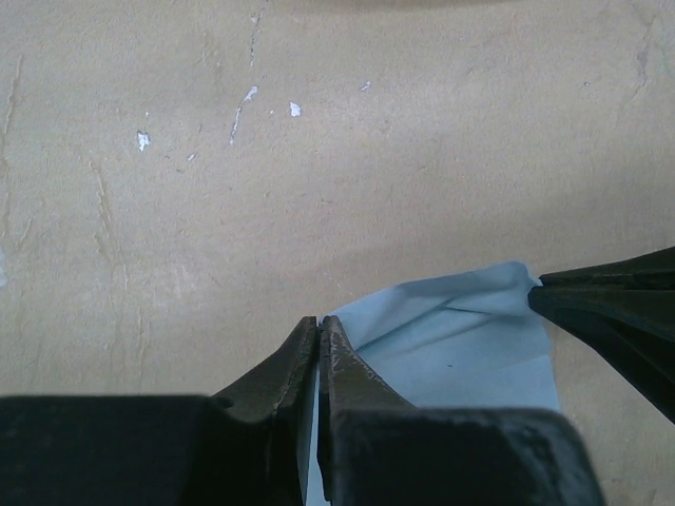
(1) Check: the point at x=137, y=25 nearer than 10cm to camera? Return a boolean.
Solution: false
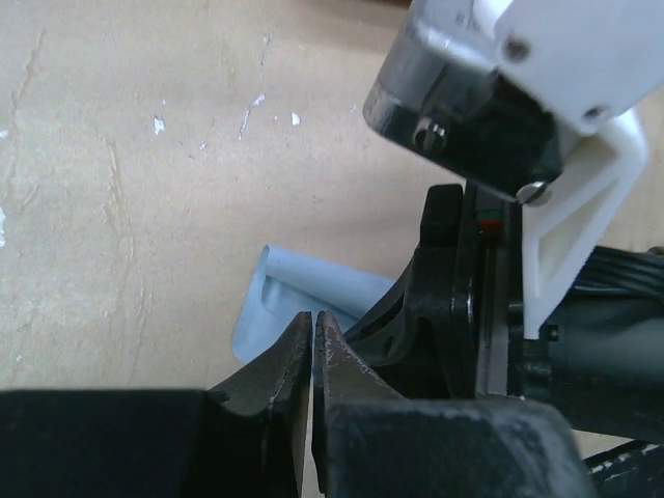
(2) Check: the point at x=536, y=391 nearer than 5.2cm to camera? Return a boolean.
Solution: false
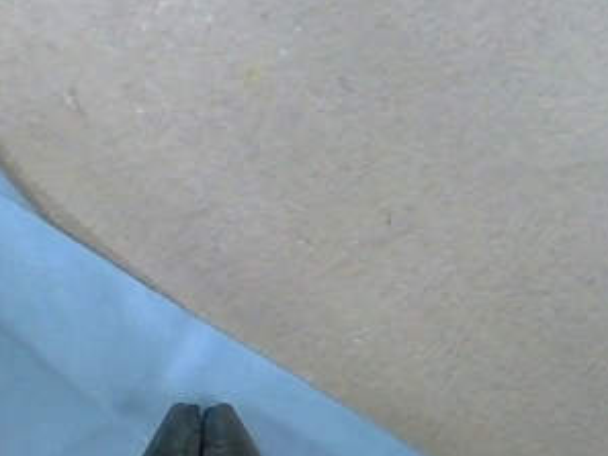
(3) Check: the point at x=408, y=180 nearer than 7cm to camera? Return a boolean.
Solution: false
